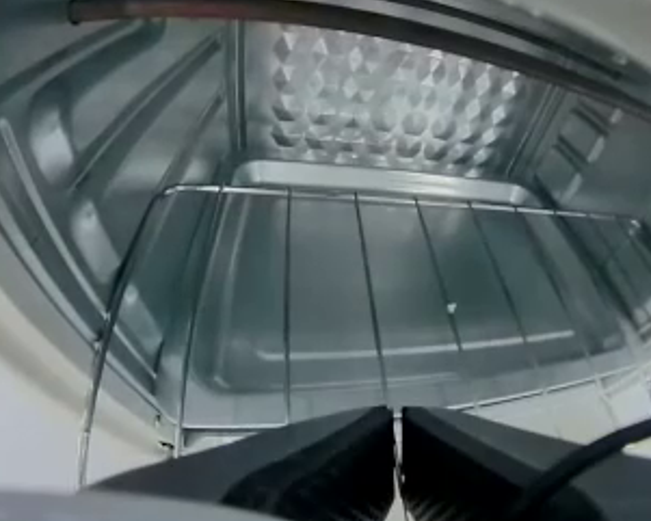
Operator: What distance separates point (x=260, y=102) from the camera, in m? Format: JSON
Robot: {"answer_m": 0.275}
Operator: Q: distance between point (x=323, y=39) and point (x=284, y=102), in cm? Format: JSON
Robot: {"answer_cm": 6.5}
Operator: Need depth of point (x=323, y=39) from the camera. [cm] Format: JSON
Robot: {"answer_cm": 23.5}
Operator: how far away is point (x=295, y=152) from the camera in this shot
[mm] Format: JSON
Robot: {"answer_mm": 313}
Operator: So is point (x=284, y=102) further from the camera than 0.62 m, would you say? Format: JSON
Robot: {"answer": false}
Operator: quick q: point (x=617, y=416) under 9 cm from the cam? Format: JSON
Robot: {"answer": false}
